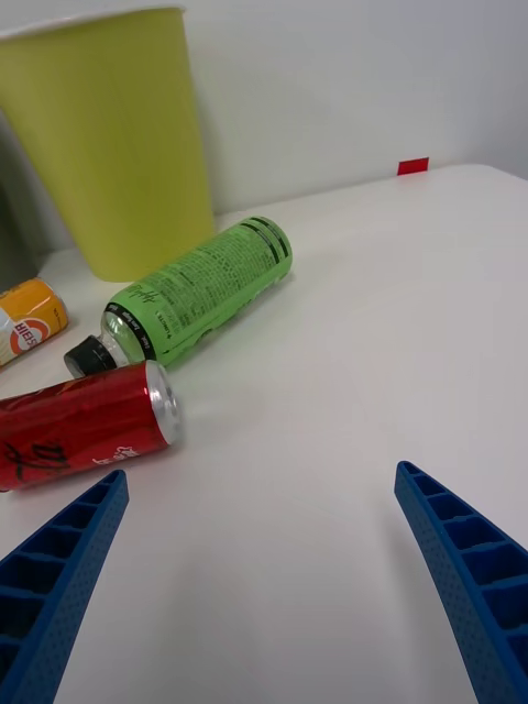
### I want the depth gap: how far behind point (288, 461) is point (475, 349)?
About 0.047 m

### Work out how far point (341, 388) is from the camera's viewpoint.
About 0.278 m

### Compute the depth of point (35, 349) in camera coordinates.
About 0.392 m

### What's the distance from my viewpoint to point (161, 277)?
About 0.313 m

### What's the distance to point (298, 333) from the camera position?
About 0.337 m

### What depth would a depth sensor at the camera report for point (388, 191)?
About 0.573 m

